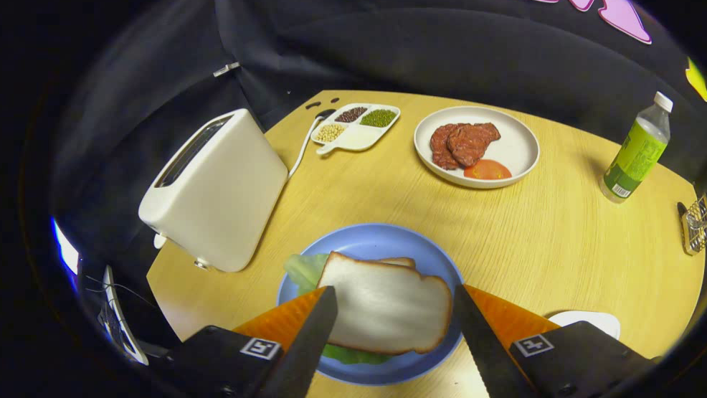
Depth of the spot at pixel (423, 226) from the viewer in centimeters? In this image, the depth of the spot at pixel (423, 226) is roughly 28.1 cm.
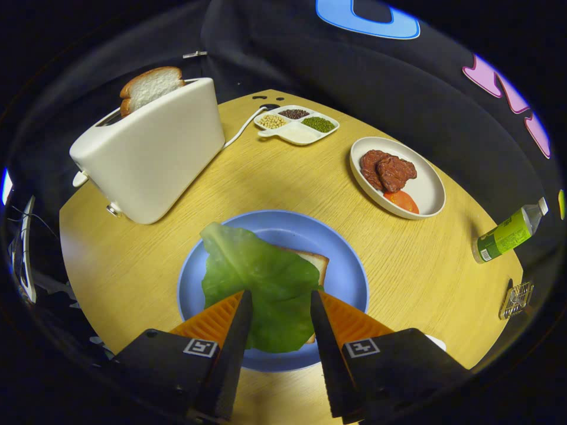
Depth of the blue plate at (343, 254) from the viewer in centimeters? In this image, the depth of the blue plate at (343, 254) is roughly 20.9 cm.
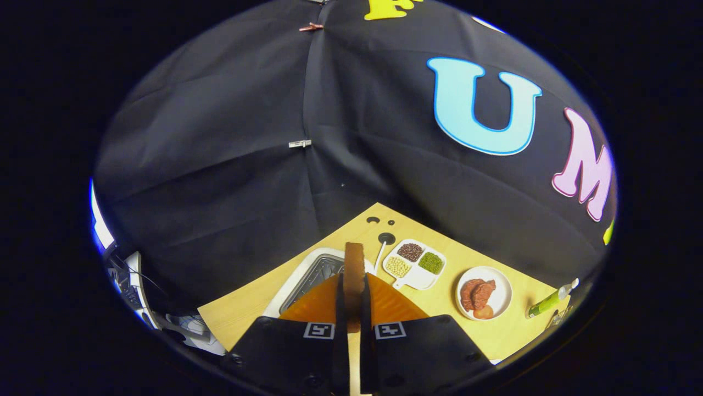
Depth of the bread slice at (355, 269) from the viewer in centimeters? In this image, the depth of the bread slice at (355, 269) is roughly 12.6 cm.
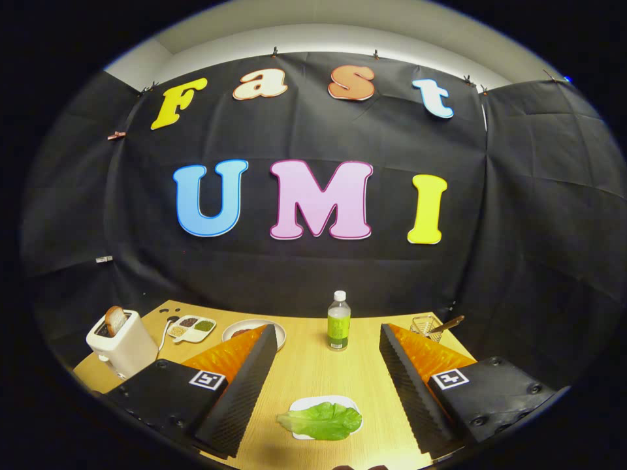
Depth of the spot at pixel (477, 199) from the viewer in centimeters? In this image, the depth of the spot at pixel (477, 199) is roughly 70.5 cm.
